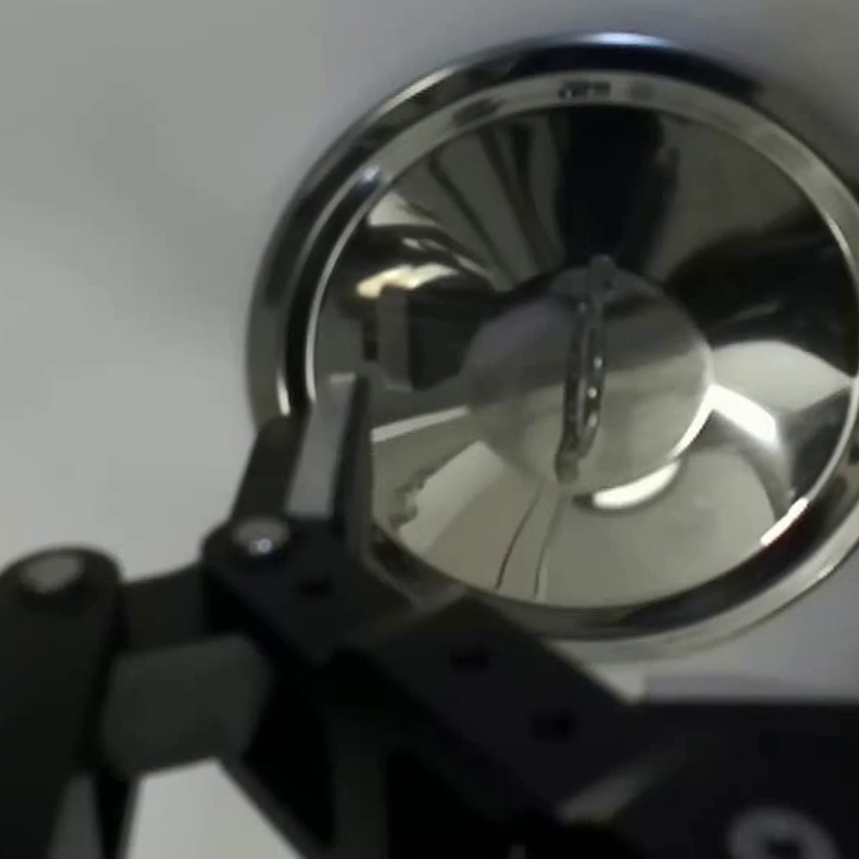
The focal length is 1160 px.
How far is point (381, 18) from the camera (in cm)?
15.9
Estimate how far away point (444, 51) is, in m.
0.16
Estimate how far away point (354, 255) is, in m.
0.17
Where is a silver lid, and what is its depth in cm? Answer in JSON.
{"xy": [612, 290], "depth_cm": 16.8}
